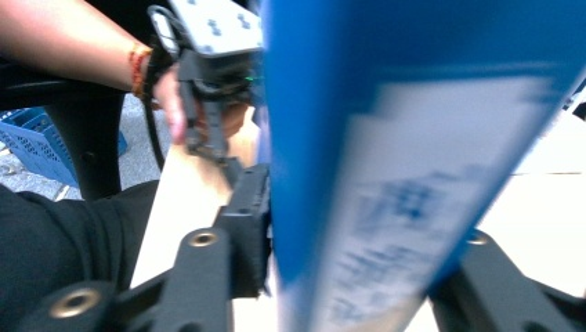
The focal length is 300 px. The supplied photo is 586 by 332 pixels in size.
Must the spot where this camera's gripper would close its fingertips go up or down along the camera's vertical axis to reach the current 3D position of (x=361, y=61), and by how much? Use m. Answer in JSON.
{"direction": "up", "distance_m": 0.019}

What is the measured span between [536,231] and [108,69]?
0.47 m

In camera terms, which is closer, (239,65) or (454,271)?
(454,271)

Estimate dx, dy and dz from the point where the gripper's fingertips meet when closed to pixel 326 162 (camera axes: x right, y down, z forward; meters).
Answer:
(-0.004, -0.007, -0.067)

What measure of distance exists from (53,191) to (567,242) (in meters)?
1.43

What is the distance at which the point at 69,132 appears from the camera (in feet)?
1.49

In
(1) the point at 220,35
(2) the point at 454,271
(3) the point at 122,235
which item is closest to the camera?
(2) the point at 454,271

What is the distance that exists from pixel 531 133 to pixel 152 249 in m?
0.26

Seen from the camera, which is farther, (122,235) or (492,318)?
(122,235)

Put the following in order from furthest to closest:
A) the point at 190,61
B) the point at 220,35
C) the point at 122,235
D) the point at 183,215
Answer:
the point at 122,235 → the point at 183,215 → the point at 190,61 → the point at 220,35

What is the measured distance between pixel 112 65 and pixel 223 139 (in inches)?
7.46

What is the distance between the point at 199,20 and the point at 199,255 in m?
0.19

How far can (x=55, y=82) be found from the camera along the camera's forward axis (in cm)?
37.0

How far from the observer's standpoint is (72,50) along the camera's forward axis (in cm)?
32.4

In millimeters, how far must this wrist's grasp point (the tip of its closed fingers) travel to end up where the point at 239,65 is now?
163

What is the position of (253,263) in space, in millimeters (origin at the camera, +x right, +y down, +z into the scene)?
(-10, 25, 77)

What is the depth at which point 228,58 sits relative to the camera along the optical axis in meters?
0.23

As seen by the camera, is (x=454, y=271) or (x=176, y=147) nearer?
(x=454, y=271)

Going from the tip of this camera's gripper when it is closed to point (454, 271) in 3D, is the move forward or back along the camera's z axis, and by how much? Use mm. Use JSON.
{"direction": "back", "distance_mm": 48}

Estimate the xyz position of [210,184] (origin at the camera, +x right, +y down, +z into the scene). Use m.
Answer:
(-0.081, 0.019, 0.299)

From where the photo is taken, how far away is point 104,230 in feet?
1.01

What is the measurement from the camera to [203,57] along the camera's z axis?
21.4 centimetres

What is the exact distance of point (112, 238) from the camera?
30.7 cm

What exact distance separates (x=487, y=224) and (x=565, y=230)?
0.08 metres

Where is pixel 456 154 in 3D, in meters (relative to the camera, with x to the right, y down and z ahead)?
(0.024, -0.002, 0.044)

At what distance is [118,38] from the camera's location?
0.32 m

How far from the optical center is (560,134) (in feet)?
1.37
